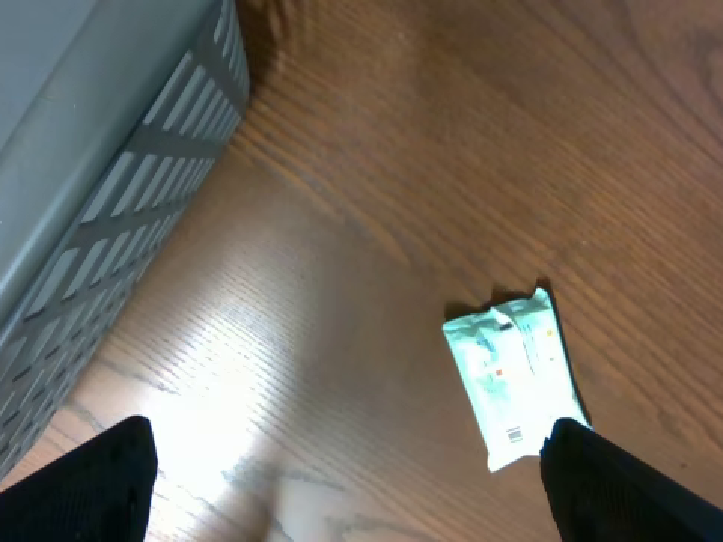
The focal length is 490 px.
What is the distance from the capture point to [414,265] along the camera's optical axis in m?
0.378

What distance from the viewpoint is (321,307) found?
0.379 m

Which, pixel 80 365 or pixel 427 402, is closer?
pixel 80 365

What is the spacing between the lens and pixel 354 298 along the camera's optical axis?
38.0 centimetres

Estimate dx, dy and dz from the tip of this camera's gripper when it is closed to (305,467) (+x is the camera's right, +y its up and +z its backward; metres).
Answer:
(-0.043, -0.128, -0.304)

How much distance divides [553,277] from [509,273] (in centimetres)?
3.5

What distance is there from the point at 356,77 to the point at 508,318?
0.210m

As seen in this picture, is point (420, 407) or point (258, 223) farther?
point (420, 407)

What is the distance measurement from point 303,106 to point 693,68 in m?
0.291

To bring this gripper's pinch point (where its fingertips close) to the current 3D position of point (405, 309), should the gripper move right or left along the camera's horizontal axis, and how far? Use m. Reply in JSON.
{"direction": "right", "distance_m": 0.038}

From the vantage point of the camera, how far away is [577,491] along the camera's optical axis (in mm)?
83

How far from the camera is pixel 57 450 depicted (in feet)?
1.270

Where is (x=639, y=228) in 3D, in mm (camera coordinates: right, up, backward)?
(215, 33, -383)

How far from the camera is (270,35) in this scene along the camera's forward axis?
13.72 inches

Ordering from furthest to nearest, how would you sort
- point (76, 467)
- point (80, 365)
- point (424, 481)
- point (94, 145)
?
point (424, 481) > point (80, 365) > point (94, 145) > point (76, 467)

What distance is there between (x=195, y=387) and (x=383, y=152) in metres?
0.235

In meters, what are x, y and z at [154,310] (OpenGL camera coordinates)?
(-0.161, -0.031, -0.373)

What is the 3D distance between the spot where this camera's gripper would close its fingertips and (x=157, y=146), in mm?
132

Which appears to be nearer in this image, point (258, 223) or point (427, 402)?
point (258, 223)

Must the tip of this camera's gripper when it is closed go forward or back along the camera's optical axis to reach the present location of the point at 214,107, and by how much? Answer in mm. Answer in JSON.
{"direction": "forward", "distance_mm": 136}

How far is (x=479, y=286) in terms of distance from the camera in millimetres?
383

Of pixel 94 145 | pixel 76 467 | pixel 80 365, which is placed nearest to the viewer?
pixel 76 467

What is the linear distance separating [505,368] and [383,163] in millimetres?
178

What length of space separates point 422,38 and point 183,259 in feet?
0.792

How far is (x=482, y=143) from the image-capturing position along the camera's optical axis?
36.8cm

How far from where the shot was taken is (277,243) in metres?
0.370

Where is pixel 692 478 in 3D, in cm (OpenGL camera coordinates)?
(27.9, -17.5, -41.8)
